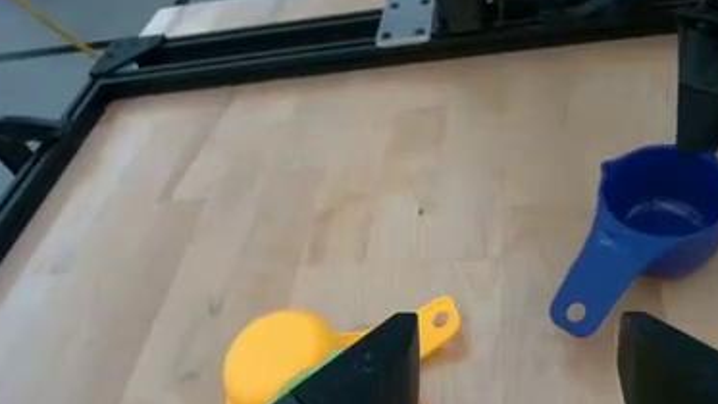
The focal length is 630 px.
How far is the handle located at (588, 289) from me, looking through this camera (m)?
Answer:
0.314 m
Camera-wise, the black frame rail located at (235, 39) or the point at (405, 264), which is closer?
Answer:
the point at (405, 264)
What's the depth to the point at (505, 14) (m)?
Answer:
0.551 m
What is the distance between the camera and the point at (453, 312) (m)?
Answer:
0.353 m
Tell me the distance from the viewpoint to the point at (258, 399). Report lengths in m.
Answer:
0.325 m
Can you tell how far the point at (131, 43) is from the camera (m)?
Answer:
0.693 m
